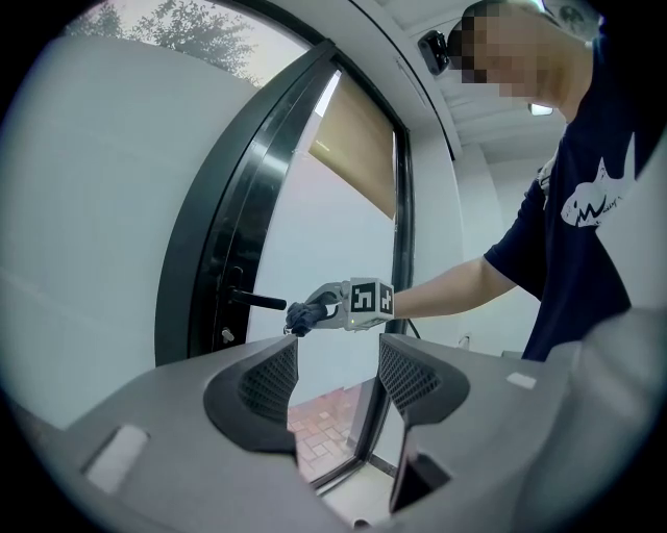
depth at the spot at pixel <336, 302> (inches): 13.1
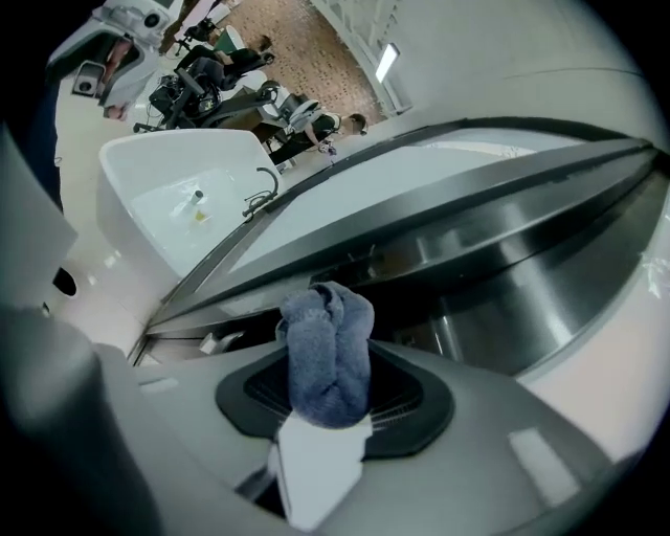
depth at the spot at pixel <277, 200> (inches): 68.8
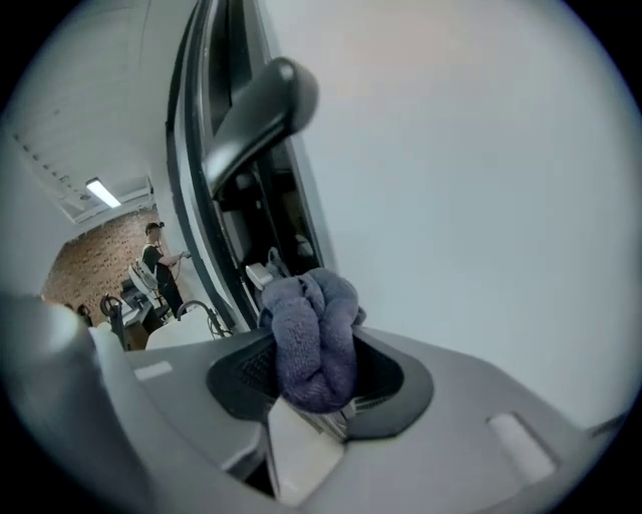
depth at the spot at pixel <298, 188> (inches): 5.1
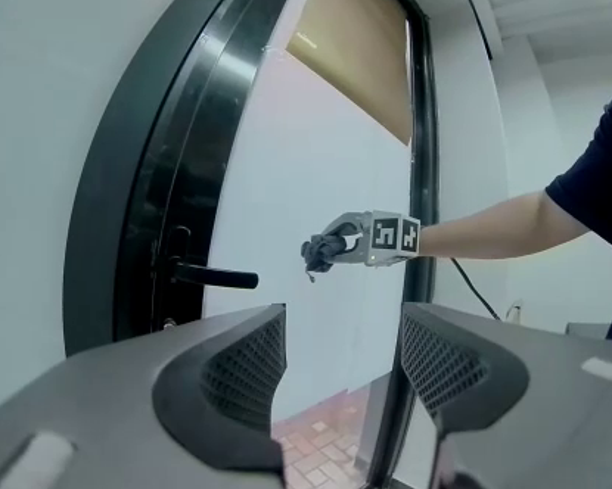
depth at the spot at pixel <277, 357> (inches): 3.8
